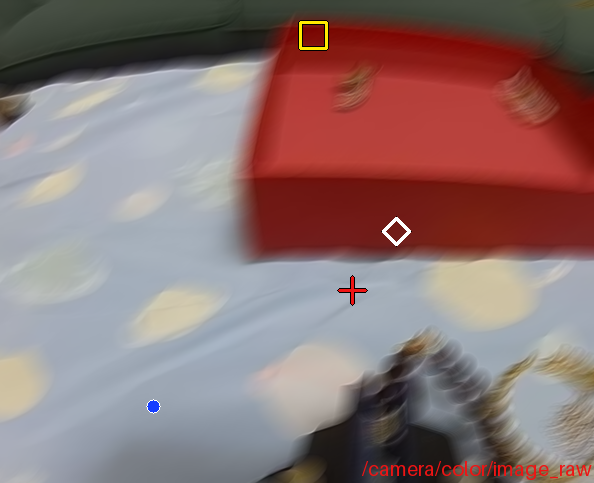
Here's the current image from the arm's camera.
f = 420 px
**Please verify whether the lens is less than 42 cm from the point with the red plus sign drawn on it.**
yes

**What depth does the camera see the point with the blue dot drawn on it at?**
15.1 cm

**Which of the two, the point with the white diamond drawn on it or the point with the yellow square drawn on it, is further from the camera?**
the point with the yellow square drawn on it

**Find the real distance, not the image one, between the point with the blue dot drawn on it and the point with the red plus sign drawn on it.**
10.1 cm

